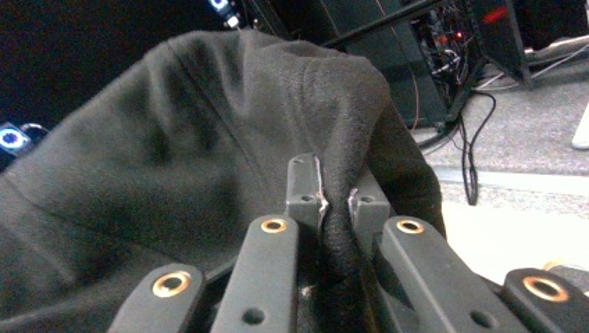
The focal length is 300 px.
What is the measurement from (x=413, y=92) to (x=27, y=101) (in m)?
1.656

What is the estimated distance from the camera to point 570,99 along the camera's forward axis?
133.7cm

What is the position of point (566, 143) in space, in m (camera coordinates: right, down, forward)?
(1.079, -0.094, 1.184)

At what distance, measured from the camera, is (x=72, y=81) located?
1.040 meters

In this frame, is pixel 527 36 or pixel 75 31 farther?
pixel 527 36

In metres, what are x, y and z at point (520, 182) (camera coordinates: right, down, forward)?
(0.893, 0.060, 1.176)

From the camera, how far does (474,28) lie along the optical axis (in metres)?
1.767

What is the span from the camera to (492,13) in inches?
58.61

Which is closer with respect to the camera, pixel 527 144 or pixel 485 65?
pixel 527 144

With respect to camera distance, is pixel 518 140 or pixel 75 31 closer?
pixel 75 31

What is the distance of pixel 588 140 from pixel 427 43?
35.91 inches

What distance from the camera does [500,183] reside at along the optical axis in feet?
4.007

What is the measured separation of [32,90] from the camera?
3.207 feet

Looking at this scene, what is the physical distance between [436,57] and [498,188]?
32.21 inches

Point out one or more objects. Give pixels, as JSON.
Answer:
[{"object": "black fabric", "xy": [209, 139]}]

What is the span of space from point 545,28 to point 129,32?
208.1 centimetres

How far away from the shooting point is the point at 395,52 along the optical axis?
59.62 inches

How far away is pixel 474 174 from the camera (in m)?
1.333
